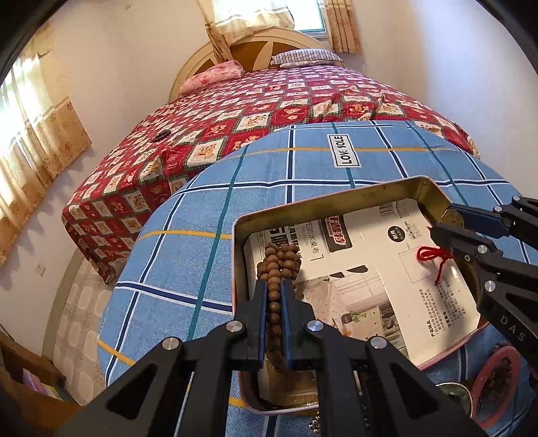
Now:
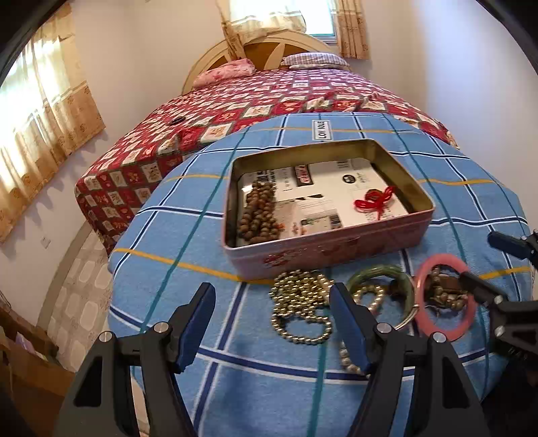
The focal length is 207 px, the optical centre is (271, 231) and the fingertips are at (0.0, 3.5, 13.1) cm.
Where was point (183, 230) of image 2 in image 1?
[176, 330]
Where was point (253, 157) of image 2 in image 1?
[266, 213]
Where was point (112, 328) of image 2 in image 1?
out of view
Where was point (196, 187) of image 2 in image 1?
[184, 252]
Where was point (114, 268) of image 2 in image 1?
[103, 373]
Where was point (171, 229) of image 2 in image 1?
[161, 327]
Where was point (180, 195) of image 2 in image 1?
[164, 267]
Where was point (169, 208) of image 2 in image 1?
[153, 290]
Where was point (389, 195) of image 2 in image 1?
[445, 257]
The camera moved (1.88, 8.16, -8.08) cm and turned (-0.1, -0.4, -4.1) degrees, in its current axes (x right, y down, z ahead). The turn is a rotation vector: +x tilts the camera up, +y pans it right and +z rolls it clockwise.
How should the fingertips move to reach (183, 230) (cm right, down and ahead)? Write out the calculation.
Match in image 1: (176, 330)
Lens distortion: too large to triangulate
Depth by eye ≈ 23.4 cm
Right of the camera ≈ -10.6 cm
Down from the camera ≈ -0.2 cm
Offset = (right, down, depth) − fingertips = (-10.6, -0.2, 23.4) − (0.0, 3.5, 13.1) = (-10.6, -3.7, 10.3) cm
Would the fingertips close on that exact spot? no
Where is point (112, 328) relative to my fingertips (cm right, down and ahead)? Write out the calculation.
Match in image 1: out of view, so can't triangulate
Depth by eye ≈ 14.9 cm
Right of the camera ≈ -16.4 cm
Down from the camera ≈ 10.0 cm
Offset = (right, down, depth) − fingertips = (-16.4, 10.0, 14.9) − (0.0, 3.5, 13.1) = (-16.4, 6.5, 1.8) cm
Would the fingertips close on that exact spot? no
